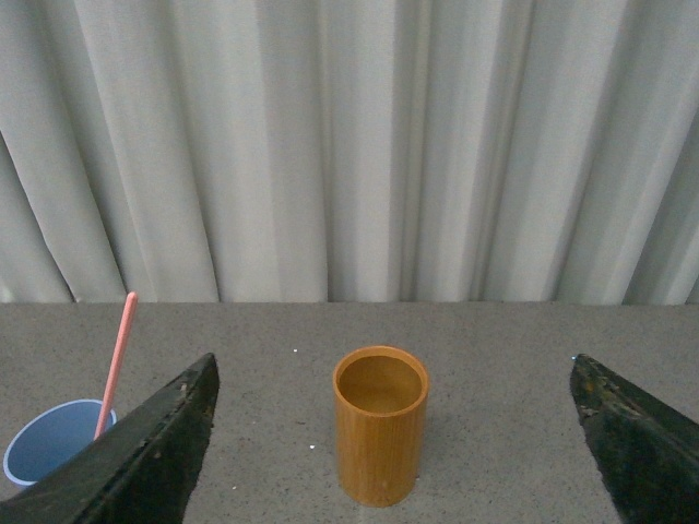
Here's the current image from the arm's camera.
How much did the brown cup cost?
I can't tell its price from the photo.
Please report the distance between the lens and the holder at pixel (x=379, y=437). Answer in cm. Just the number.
35.6
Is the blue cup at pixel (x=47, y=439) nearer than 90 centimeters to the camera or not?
yes
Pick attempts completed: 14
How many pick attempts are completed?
14 pick attempts
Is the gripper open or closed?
The gripper is open.
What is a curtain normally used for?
Covering windows or giving privacy
